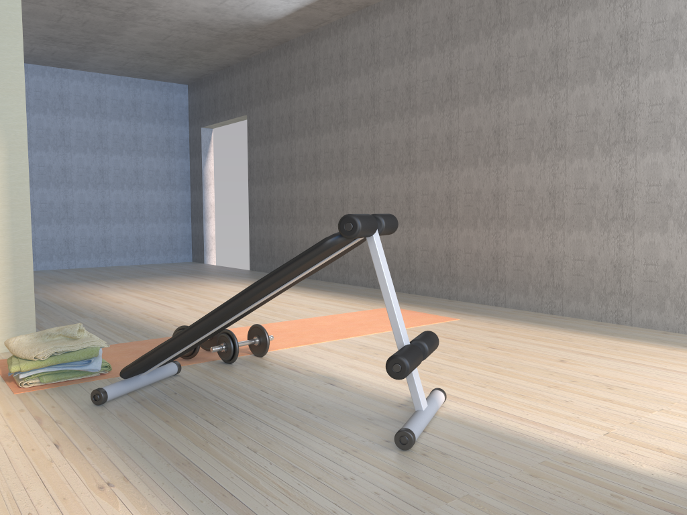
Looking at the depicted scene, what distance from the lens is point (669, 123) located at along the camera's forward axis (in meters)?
3.65

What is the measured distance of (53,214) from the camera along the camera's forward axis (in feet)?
26.9

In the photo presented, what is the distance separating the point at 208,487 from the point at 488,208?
364cm

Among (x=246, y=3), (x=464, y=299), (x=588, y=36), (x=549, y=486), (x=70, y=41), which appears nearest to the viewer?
(x=549, y=486)

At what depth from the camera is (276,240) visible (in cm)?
739

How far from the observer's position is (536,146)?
4.40 metres

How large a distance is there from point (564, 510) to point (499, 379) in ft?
3.89

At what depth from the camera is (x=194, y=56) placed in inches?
300

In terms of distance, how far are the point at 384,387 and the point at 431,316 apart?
179 cm

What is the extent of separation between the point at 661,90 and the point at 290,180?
14.0 ft

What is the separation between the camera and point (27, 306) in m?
3.33

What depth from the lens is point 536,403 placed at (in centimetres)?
234

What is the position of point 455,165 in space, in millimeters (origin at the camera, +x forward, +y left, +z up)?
(5029, -944, 780)

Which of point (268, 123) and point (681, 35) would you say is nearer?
point (681, 35)

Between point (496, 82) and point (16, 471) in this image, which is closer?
point (16, 471)

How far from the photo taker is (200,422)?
215cm

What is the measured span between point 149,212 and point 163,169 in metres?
0.68

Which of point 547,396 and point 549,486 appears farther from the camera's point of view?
point 547,396

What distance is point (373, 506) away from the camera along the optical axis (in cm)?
152

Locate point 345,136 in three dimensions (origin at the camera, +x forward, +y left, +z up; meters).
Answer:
(6.19, -0.02, 1.26)

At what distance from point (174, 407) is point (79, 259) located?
6.88 m

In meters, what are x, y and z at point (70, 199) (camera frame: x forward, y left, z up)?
(8.33, 3.82, 0.81)

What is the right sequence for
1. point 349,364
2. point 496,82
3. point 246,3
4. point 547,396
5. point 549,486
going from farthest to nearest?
point 246,3, point 496,82, point 349,364, point 547,396, point 549,486
